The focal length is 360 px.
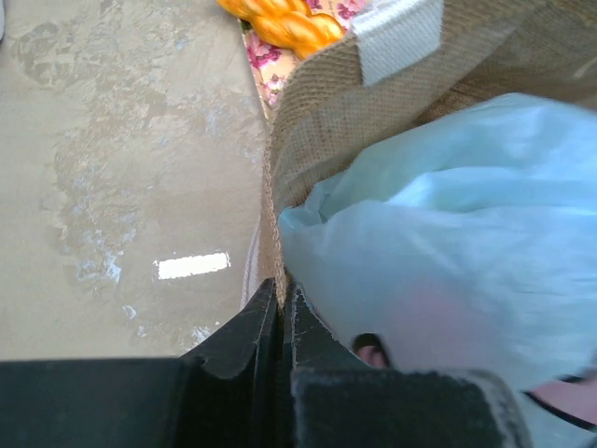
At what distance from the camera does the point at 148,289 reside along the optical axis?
1.147ft

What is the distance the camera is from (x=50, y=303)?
1.116 feet

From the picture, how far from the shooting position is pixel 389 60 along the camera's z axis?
0.495 ft

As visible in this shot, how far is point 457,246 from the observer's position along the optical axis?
5.03 inches

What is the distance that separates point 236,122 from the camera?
0.391m

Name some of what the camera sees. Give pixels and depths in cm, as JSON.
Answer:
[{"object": "blue bag", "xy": [448, 243], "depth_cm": 12.9}]

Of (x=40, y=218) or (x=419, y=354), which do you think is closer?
(x=419, y=354)

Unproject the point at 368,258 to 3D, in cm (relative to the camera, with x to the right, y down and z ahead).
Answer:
(2.5, 1.2, 13.9)

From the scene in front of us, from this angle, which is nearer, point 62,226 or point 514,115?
point 514,115

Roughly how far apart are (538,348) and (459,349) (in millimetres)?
25

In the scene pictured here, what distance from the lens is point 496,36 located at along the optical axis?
0.168 metres

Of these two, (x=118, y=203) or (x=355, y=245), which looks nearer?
(x=355, y=245)

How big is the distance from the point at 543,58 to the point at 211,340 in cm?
20.7

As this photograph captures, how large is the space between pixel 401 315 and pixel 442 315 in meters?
0.014

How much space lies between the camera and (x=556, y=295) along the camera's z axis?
117mm

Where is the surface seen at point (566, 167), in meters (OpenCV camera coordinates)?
(0.099, -0.022, 0.136)

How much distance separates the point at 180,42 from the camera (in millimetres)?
404

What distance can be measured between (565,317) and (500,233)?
33mm
